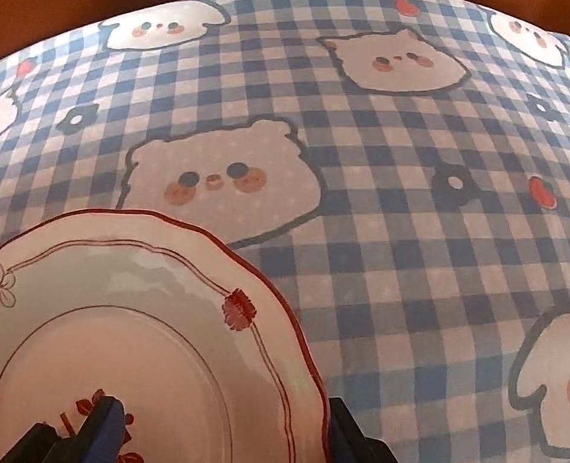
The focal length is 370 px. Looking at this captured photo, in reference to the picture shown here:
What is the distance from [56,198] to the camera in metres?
0.180

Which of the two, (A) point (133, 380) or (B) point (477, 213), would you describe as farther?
(B) point (477, 213)

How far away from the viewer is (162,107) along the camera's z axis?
213 mm

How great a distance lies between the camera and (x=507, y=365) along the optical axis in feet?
0.451

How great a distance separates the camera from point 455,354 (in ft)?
0.460

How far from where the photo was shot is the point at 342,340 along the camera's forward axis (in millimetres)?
143

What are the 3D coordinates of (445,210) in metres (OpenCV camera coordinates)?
(0.081, -0.014, 0.176)

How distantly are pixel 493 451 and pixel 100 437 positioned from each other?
0.151m

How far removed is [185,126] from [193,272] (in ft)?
0.400

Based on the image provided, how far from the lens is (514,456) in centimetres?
11.8

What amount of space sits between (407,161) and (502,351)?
0.347 ft

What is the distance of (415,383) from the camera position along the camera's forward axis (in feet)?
0.440

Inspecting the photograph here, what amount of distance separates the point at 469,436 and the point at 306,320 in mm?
87

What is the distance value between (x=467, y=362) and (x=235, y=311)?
0.104m

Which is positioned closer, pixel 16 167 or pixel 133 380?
pixel 133 380

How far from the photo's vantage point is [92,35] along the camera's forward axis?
0.265m

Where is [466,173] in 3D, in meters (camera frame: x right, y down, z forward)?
(0.102, -0.037, 0.189)

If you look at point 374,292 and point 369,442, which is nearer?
point 369,442

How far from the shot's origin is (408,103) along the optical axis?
0.216 metres

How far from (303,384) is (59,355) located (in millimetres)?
87

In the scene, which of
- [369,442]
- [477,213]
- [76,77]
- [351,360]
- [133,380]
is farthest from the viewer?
[76,77]

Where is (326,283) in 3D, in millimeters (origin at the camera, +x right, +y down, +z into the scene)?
(18, 21, 155)

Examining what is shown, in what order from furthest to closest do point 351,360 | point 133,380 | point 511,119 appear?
point 511,119 > point 351,360 > point 133,380
